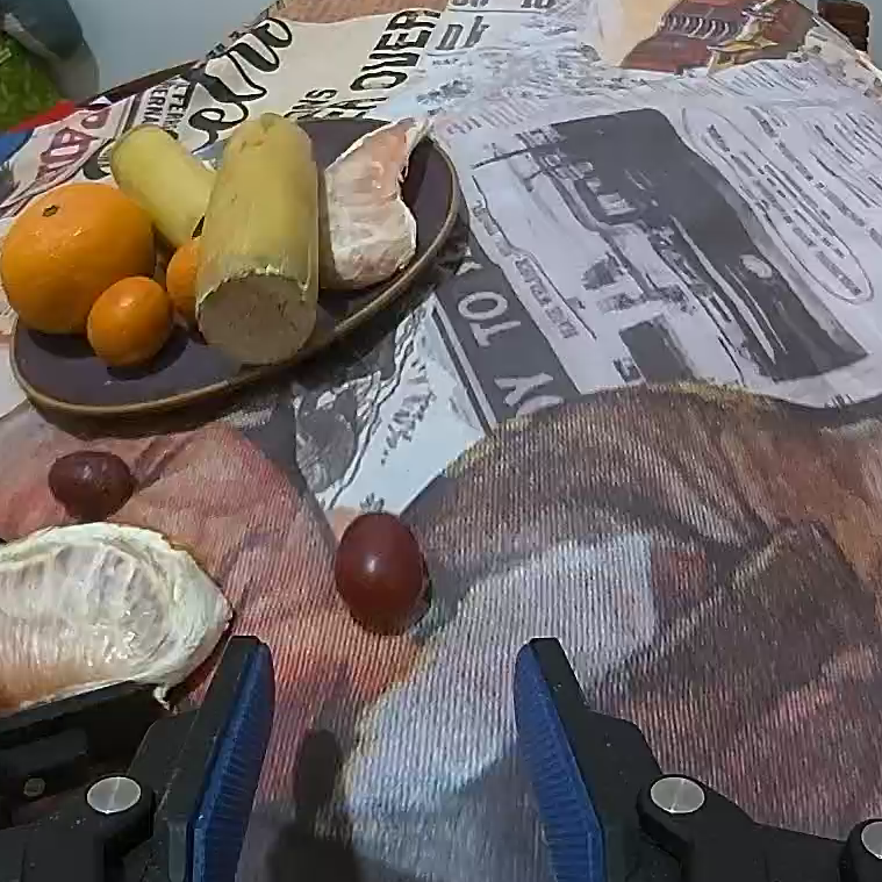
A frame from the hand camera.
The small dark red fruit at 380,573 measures twenty millimetres across.
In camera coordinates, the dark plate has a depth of two hundred sixty millimetres.
